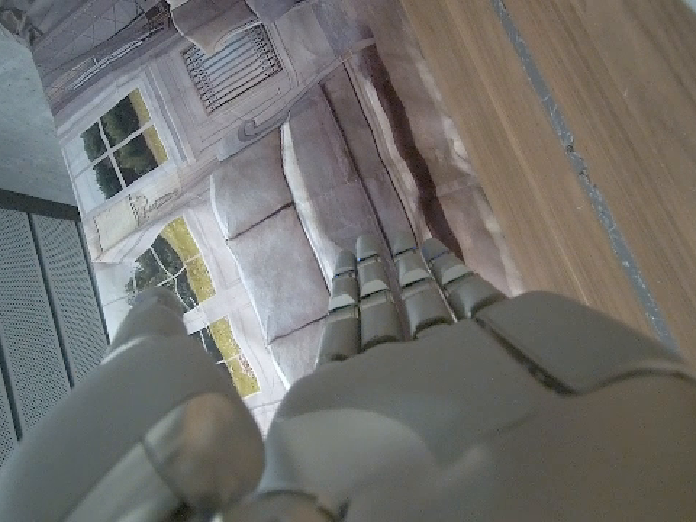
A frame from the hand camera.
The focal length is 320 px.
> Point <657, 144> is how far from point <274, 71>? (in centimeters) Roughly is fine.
roughly 66 cm
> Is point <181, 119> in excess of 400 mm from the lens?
yes
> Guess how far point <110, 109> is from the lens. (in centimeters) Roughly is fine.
It's about 74 cm away.
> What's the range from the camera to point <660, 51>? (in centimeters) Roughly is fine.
It's roughly 18 cm from the lens.
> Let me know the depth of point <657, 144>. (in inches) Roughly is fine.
It's about 8 in away.
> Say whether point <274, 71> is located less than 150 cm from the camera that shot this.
yes
